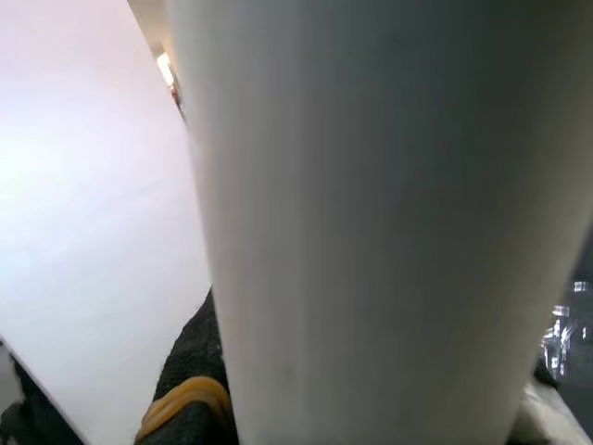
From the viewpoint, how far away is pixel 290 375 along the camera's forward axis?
0.06 metres

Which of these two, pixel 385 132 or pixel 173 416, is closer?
pixel 385 132

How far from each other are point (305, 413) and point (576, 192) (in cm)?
5.2

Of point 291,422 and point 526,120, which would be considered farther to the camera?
point 291,422

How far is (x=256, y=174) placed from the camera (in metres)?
0.04

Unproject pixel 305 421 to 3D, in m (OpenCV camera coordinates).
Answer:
(0.002, 0.035, 0.064)

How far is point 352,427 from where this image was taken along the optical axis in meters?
0.06

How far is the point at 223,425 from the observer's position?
0.212ft

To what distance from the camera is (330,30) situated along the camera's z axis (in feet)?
0.12

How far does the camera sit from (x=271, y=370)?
0.205 ft

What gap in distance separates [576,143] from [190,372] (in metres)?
0.07

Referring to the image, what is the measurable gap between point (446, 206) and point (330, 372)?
0.03 meters

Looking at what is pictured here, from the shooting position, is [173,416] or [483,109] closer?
[483,109]

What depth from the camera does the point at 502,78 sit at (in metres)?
0.04

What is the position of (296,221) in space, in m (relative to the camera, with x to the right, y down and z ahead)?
(0.000, 0.000, 0.043)

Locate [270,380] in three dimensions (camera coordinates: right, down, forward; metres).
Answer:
(-0.004, 0.028, 0.063)

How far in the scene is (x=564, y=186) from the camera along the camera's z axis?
0.04 meters

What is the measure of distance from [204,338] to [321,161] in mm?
48

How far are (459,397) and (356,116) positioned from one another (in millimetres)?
49

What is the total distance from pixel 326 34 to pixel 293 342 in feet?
0.14

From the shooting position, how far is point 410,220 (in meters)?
0.04
